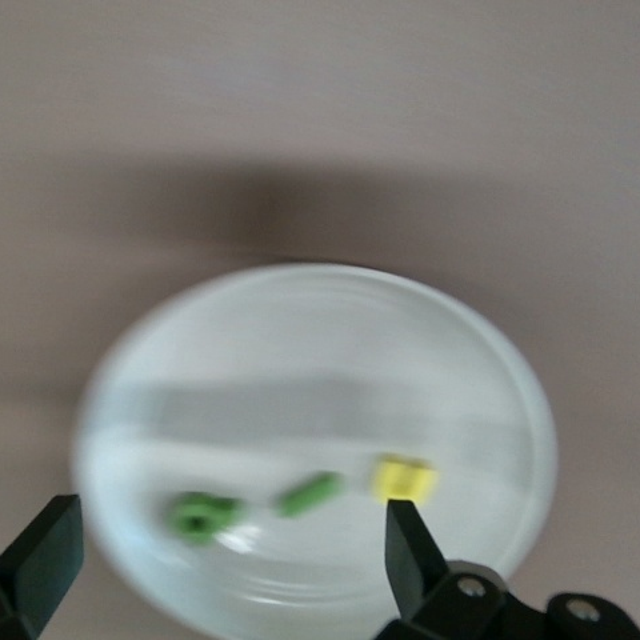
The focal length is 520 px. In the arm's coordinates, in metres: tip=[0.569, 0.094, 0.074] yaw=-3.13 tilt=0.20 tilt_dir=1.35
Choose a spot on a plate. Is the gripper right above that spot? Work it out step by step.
Plate: pixel (310, 314)
Going straight down, the gripper lands at: (254, 404)
Gap right in the picture ≈ 0.024 m
Gap up in the picture ≈ 0.043 m
Picture right, in the arm's axes = (cos(yaw), sin(yaw)) = (cos(-3.13), sin(-3.13)) = (-1.000, -0.012)
Picture up, in the arm's axes = (-sin(yaw), cos(yaw)) = (0.012, -1.000)
Move = gap right × picture right + gap up × picture up = 0.024 × (-1.000, -0.012) + 0.043 × (0.012, -1.000) = (-0.023, -0.043) m
Goal = tip + move = (0.569, 0.094) + (-0.023, -0.043) = (0.546, 0.051) m
Length of the move = √((-0.023)² + (-0.043)²) = 0.049 m
Lined up (within 0.02 m)? 0.049 ≥ 0.02, so no
